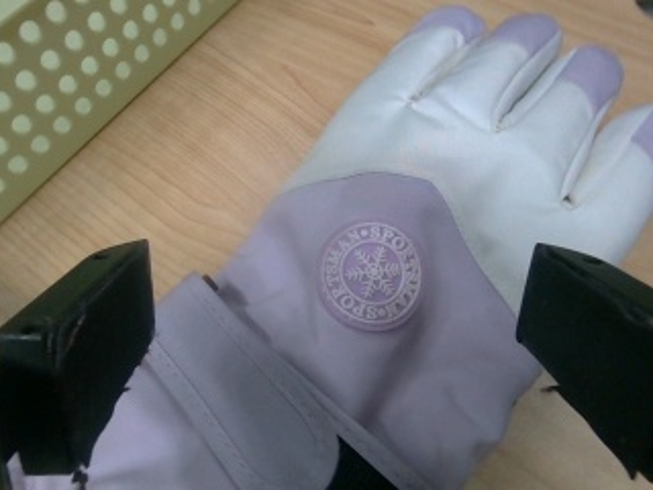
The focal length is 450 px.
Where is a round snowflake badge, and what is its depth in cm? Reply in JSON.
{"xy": [366, 276], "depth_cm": 11.9}
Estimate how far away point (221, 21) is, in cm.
28.5
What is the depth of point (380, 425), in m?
0.118
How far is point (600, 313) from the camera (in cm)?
7.0
